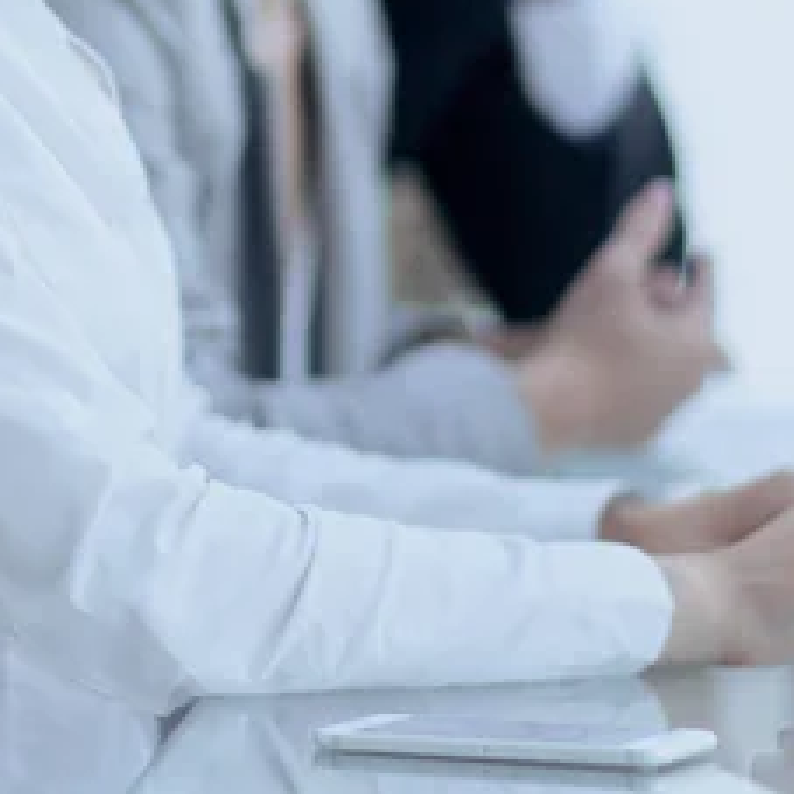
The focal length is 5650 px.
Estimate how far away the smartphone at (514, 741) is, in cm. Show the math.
Edges: (316, 731), (711, 754)
Physical size parallel to the image plane: about 15.0 cm
Apparent size = sqrt((711 - 316)^2 + (754 - 731)^2) = 396 px
Depth = focal length * physical size / apparent size = 5650 * 15.0 / 396 = 214.0 cm
